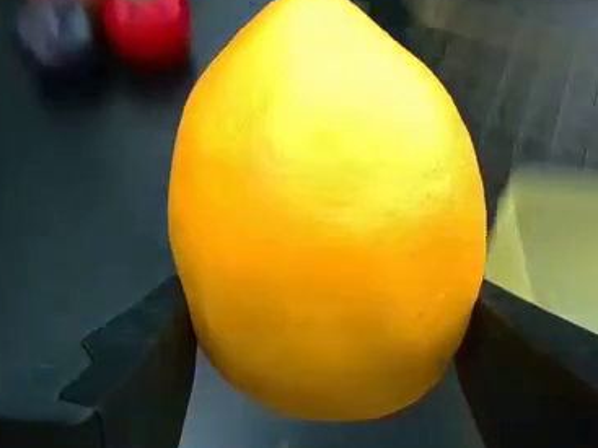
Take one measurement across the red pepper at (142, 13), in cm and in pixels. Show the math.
Real span ≈ 6.6 cm
Opposite edges: (101, 13), (189, 13)
Span in the image = 189 − 101 = 88 px
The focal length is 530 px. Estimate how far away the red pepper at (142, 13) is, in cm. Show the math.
Depth = focal length × real span / span in the image = 530 × 6.6 / 88 = 39.8 cm
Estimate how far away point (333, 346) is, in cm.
8.2
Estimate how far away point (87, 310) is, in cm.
31.1
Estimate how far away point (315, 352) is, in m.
0.082
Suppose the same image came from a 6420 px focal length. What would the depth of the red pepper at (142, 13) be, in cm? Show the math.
Depth = focal length × real span / span in the image = 6420 × 6.6 / 88 = 481.5 cm
